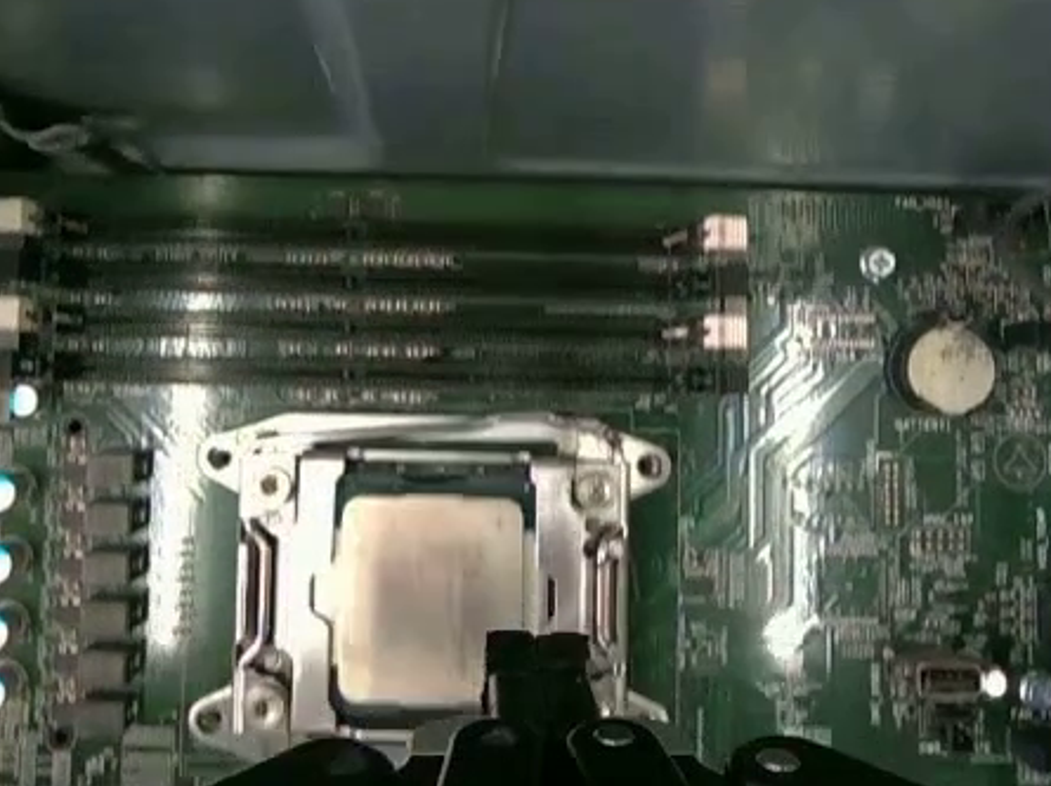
Measured across, the coin battery comes to 2.3cm.
distance from the cpu cover at column 435, row 442 to the coin battery at column 948, row 364 is roughly 11.4cm
The cpu cover lies at roughly 20.2cm from the camera.
In this image, the depth of the coin battery is roughly 20.5cm.
